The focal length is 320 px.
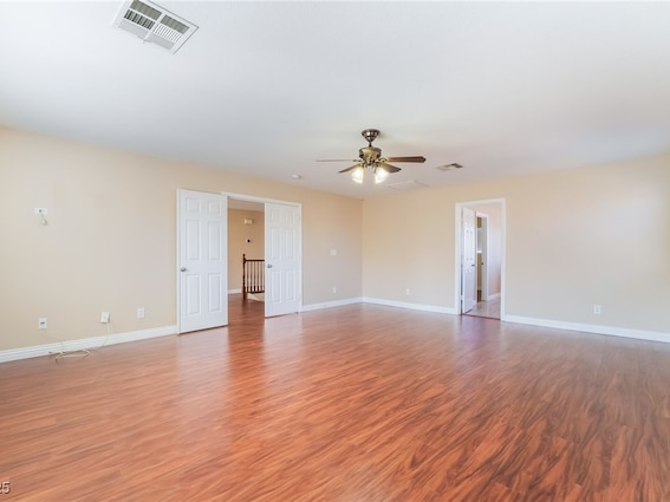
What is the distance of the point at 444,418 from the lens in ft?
8.16

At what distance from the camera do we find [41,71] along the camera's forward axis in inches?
94.7

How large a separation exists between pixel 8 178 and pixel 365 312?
585cm

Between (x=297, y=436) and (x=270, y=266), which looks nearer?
(x=297, y=436)

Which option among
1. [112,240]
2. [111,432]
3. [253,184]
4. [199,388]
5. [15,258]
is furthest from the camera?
[253,184]

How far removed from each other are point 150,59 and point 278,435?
9.28 feet

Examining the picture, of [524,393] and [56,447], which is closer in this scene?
[56,447]

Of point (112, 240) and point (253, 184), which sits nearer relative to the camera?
point (112, 240)

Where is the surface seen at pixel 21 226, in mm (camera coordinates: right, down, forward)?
(-3648, -289, 3591)

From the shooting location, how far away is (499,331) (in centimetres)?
526

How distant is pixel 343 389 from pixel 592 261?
15.3ft

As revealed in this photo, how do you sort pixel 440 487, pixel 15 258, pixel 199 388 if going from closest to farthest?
pixel 440 487 → pixel 199 388 → pixel 15 258

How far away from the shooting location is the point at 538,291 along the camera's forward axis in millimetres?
5689

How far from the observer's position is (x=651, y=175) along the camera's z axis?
4.76 meters

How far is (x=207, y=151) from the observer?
4376mm

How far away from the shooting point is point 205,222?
514 cm

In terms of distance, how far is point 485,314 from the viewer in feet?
21.6

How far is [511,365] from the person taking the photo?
369 centimetres

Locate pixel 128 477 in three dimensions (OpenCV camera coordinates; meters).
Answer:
(-1.16, 1.27, 1.76)

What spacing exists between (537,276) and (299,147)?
459 centimetres

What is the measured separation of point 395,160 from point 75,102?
3.17 metres

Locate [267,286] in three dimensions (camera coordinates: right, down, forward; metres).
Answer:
(-1.31, 0.68, 6.15)

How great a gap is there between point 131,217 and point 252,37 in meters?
3.46
